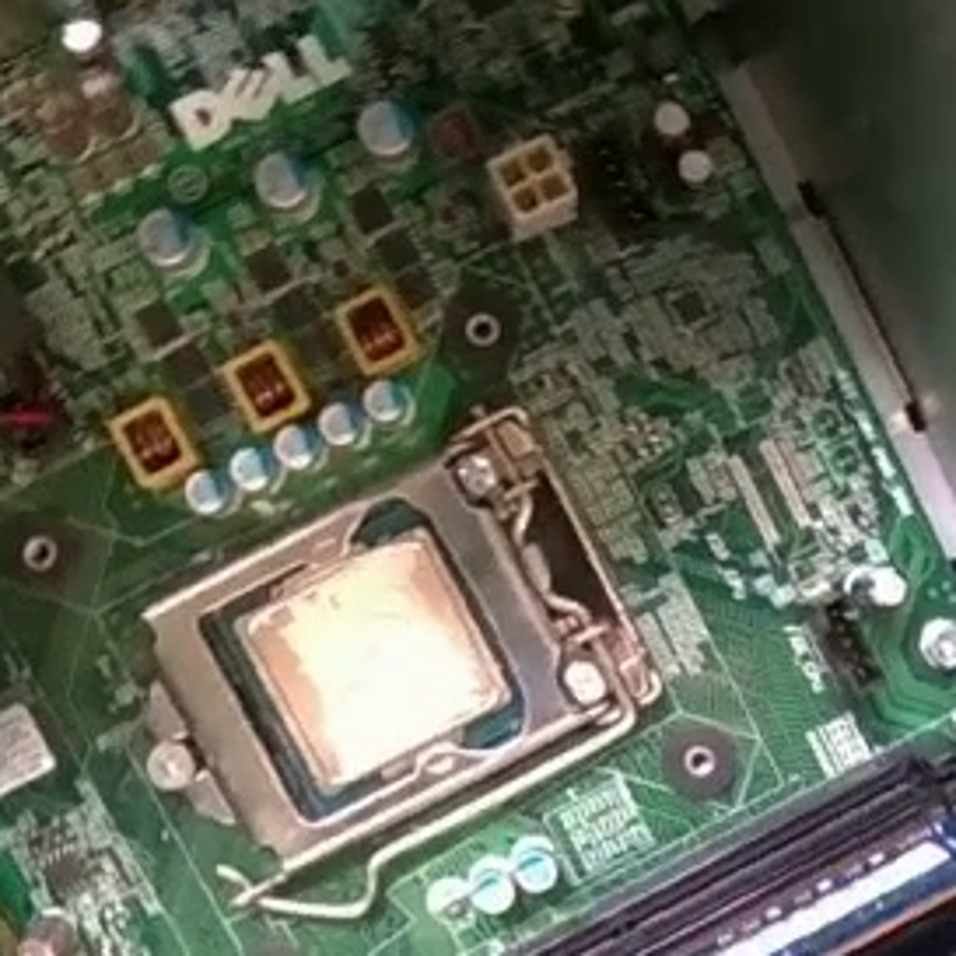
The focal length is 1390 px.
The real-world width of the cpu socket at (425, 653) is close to 5.2 centimetres.
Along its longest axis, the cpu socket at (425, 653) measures 7.2 centimetres.
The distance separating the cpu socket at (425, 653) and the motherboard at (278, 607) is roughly 2.3 centimetres.
